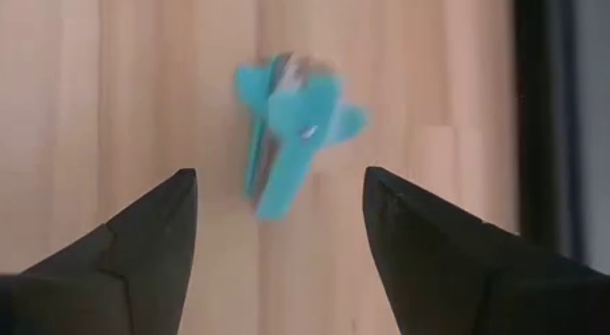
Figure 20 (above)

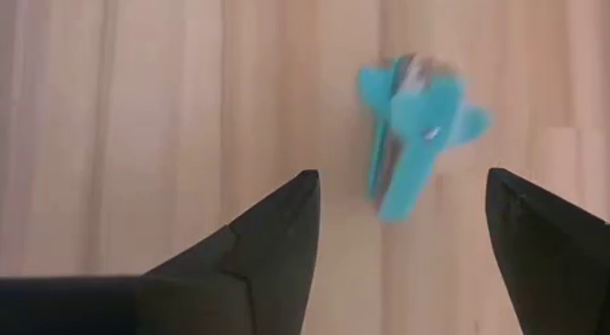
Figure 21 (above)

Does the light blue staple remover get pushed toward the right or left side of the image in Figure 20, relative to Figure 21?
left
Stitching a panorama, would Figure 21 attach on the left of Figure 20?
yes
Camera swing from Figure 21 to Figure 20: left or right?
right
